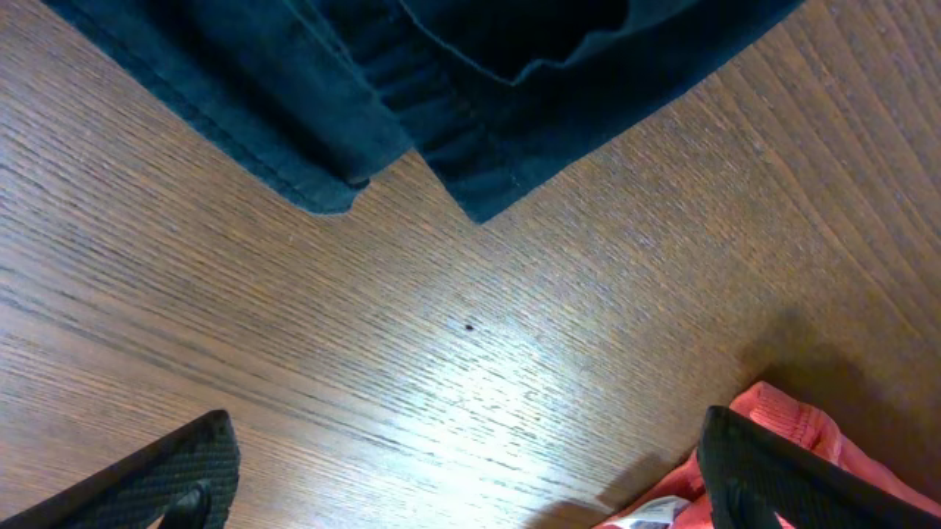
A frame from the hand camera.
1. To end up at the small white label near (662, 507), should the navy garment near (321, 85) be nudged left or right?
right
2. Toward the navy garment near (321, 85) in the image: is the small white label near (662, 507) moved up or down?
up
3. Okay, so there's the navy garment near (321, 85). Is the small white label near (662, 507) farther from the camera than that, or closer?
farther
